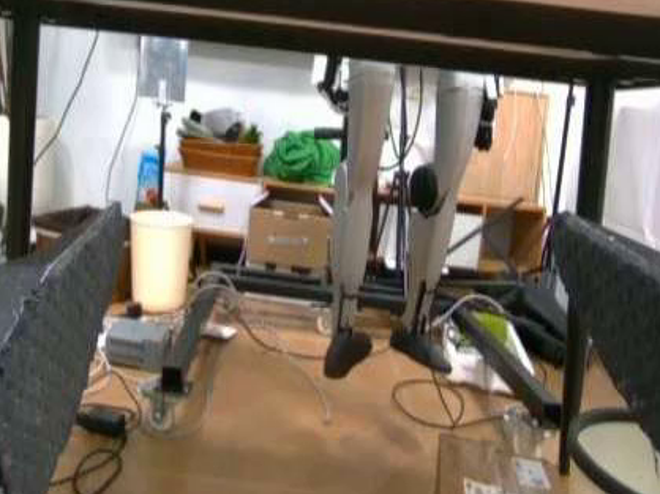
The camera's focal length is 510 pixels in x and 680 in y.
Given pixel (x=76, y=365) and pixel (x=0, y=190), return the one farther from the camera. pixel (x=0, y=190)
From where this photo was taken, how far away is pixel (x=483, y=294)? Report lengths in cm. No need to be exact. 213 centimeters
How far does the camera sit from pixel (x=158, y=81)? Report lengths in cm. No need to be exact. 207 centimeters
